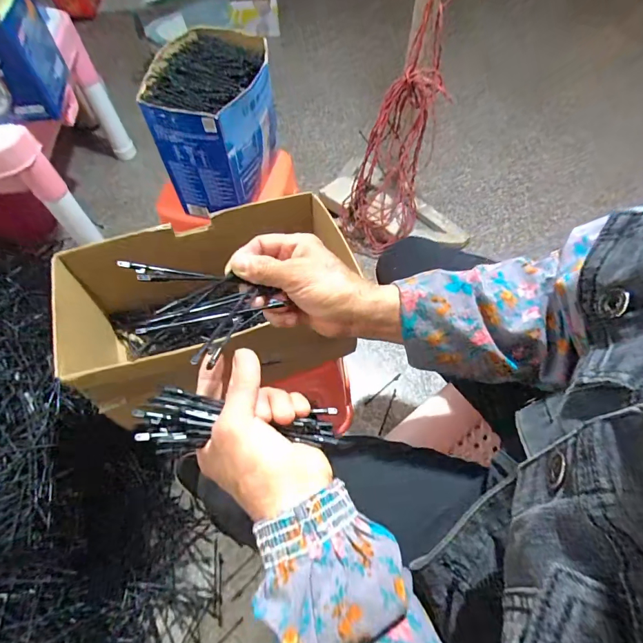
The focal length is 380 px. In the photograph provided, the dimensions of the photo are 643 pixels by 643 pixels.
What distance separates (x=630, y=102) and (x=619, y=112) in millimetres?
57

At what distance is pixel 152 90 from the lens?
22.67 inches

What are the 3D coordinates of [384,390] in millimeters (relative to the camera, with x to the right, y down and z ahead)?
(148, 161, 902)

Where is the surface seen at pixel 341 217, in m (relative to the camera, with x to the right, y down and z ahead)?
(0.055, -0.290, 1.073)

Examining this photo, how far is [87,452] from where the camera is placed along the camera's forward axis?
717 mm

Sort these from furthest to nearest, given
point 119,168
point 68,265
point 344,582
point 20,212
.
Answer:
1. point 119,168
2. point 20,212
3. point 68,265
4. point 344,582

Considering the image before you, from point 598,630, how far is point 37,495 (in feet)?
2.622

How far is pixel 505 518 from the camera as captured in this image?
0.283 m

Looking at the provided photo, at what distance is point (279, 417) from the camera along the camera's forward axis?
0.867 ft

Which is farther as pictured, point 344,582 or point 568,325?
point 568,325

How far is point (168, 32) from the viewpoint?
1355mm

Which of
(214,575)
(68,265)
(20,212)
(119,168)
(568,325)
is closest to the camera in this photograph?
(568,325)

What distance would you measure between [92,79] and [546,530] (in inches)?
54.15

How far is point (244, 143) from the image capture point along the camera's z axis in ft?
2.066

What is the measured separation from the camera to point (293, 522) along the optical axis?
210 millimetres

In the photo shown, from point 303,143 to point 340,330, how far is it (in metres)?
1.174

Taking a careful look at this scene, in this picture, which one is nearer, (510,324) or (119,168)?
(510,324)

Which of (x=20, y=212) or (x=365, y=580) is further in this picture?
(x=20, y=212)

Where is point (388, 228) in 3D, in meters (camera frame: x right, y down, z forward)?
(0.182, -0.255, 1.049)

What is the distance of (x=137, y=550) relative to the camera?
71.7 cm

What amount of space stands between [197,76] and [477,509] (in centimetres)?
68.5

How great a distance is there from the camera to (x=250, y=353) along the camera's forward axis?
0.878ft

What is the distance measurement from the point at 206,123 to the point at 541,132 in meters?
1.301
